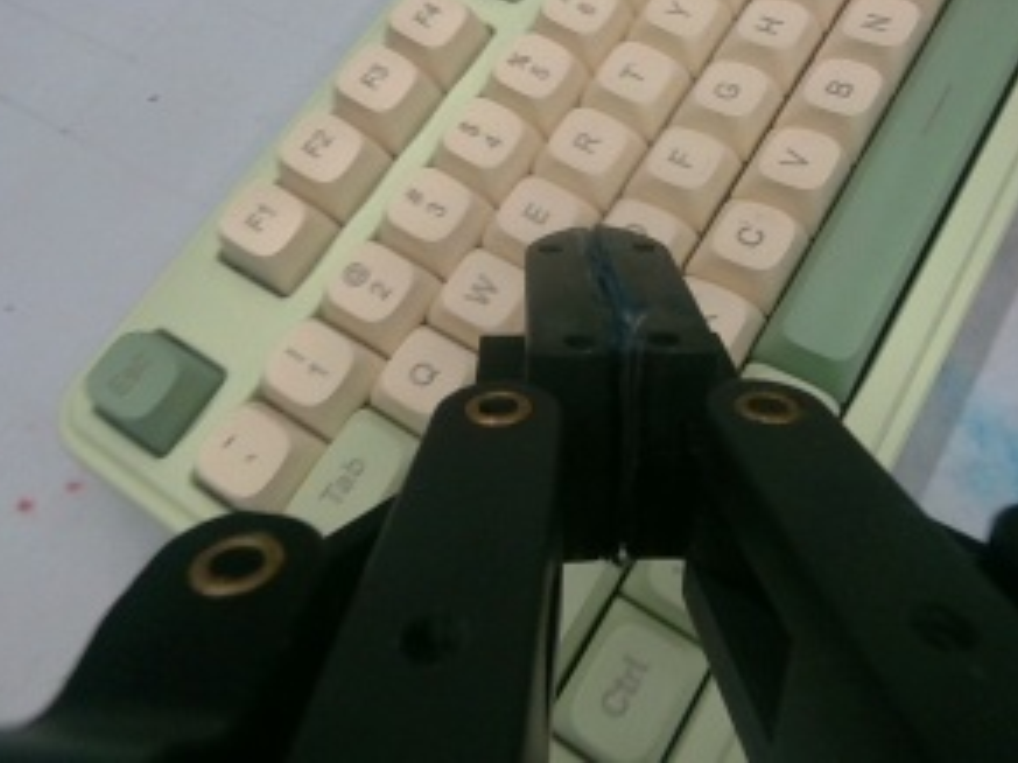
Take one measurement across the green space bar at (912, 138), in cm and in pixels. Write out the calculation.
Physical size ≈ 1.7 cm
Edge pixels: (882, 123), (966, 166)
Apparent size = sqrt((966 - 882)^2 + (166 - 123)^2) = 94 px
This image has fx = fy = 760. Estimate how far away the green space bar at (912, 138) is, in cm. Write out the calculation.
Distance = focal length * physical size / apparent size = 760 * 1.7 / 94 = 13.7 cm
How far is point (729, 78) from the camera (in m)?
0.152
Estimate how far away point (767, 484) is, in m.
0.067
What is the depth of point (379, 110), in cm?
15.5
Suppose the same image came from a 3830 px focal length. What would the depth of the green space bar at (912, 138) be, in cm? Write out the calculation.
Distance = focal length * physical size / apparent size = 3830 * 1.7 / 94 = 69.3 cm
